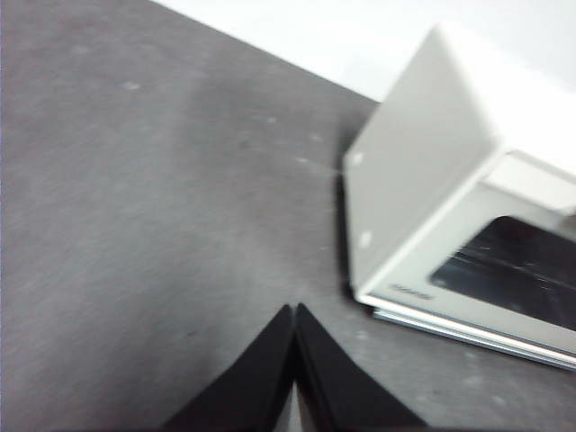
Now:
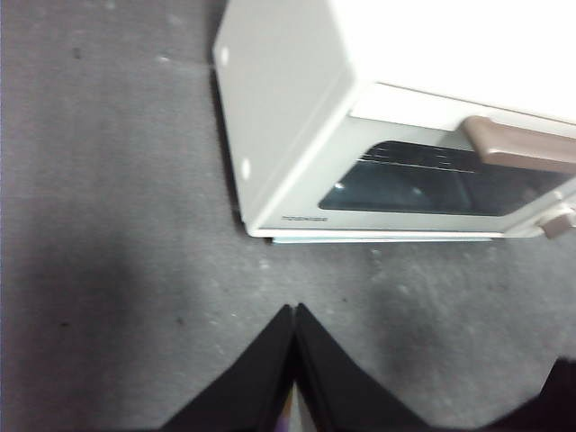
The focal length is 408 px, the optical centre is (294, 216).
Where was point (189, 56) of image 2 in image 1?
[322, 161]
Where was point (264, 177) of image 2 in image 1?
[382, 244]
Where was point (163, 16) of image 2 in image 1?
[305, 132]
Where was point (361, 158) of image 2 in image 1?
[477, 233]
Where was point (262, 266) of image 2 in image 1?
[360, 336]
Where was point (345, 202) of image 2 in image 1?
[455, 282]
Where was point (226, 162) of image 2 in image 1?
[339, 242]
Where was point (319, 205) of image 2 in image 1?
[430, 279]
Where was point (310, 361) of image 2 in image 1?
on the gripper
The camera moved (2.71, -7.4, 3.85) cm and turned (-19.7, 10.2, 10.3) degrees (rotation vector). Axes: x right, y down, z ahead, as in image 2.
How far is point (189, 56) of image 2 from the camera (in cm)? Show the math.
In image 1: (322, 161)
Lens distortion: small
Corrected for the turn = (322, 161) rotated by (19.7, -10.2, -10.3) degrees = (222, 6)
Disparity in y = 6 - 56 = -50 px
Pixels from centre = 6 - 216 = -210 px
Depth = (focal length * move down - pixels from centre * move ahead) / disparity = (408 * (-7.4) - (-210) * 3.85) / (-50) = (-3019.2 - (-808.5)) / (-50) = -2210.7 / (-50) = 44.2 cm
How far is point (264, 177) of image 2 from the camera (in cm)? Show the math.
In image 1: (382, 244)
Lens distortion: small
Corrected for the turn = (382, 244) rotated by (19.7, -10.2, -10.3) degrees = (301, 92)
Disparity in y = 92 - 177 = -85 px
Pixels from centre = 92 - 216 = -124 px
Depth = (focal length * move down - pixels from centre * move ahead) / disparity = (408 * (-7.4) - (-124) * 3.85) / (-85) = (-3019.2 - (-477.4)) / (-85) = -2541.8 / (-85) = 29.9 cm
